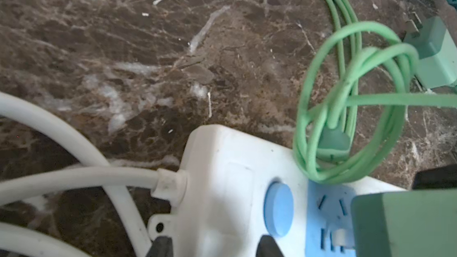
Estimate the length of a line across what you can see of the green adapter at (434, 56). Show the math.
True span ~ 5.5 cm
Edge pixels: (423, 22), (444, 85)
Span in pixels = sqrt((444 - 423)**2 + (85 - 22)**2) = 66 px
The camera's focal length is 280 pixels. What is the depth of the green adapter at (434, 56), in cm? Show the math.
Distance from the camera = focal length * true span / span in pixels = 280 * 5.5 / 66 = 23.3 cm
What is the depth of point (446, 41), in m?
0.243
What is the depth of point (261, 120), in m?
0.159
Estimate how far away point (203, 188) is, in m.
0.103
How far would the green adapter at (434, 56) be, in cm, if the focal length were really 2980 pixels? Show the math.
Distance from the camera = focal length * true span / span in pixels = 2980 * 5.5 / 66 = 248.3 cm
